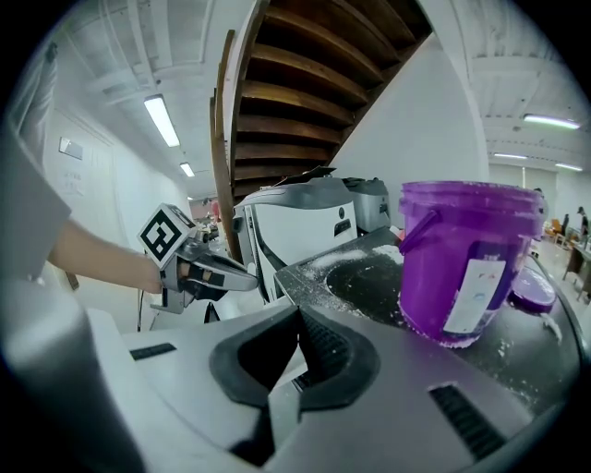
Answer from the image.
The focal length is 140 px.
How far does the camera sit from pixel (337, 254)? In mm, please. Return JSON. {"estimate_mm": 368}
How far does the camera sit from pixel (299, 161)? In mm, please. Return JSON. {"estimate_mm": 1642}
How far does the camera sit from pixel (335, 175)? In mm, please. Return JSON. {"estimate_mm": 1731}
